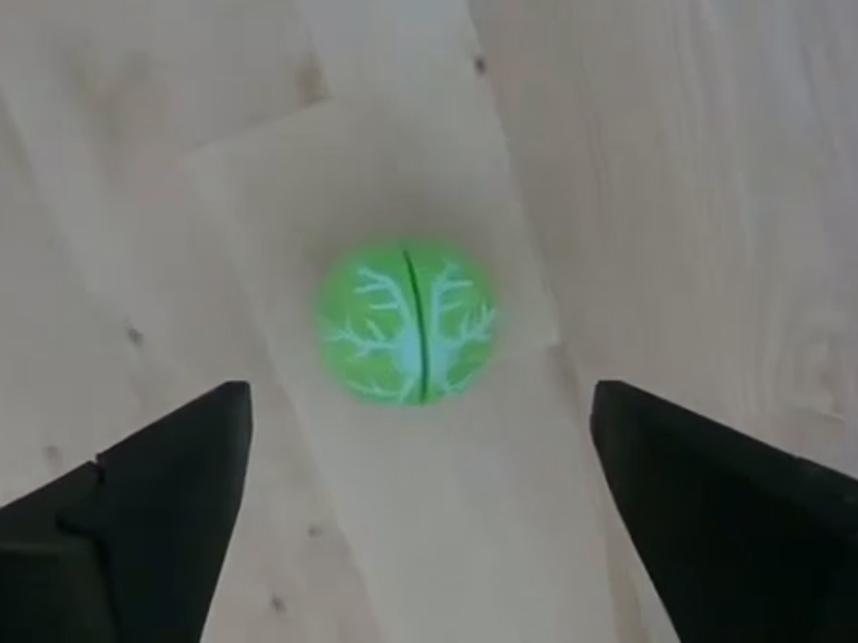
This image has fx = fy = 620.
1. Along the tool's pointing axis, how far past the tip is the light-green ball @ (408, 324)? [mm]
52mm.
